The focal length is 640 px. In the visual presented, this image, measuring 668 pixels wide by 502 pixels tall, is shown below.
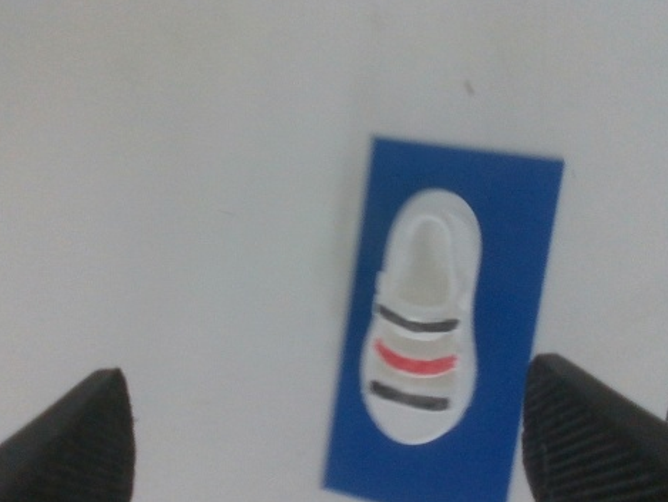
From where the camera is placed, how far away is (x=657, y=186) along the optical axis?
31.6 cm

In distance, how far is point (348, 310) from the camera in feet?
1.162

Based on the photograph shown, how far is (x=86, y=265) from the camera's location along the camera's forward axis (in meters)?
0.408

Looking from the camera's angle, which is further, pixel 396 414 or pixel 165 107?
pixel 165 107

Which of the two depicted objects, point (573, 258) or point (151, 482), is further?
point (151, 482)

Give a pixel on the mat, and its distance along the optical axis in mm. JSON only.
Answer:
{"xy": [512, 264], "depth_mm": 330}

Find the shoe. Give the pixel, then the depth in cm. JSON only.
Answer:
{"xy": [422, 321], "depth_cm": 31.7}

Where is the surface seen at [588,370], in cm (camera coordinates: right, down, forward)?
(12.7, 5.9, 32.5)

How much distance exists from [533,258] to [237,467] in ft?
0.662

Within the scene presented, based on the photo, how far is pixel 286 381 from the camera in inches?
14.31

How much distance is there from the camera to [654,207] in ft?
1.037

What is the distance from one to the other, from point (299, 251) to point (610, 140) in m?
0.170

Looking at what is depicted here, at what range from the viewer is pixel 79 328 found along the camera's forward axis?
409 millimetres

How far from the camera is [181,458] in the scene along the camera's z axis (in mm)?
382

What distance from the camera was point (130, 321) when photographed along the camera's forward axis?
15.66 inches

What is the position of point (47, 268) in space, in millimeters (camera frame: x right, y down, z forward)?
(-186, 12, 417)

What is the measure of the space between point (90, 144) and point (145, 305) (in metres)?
0.110

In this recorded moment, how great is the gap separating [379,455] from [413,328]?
0.251 ft
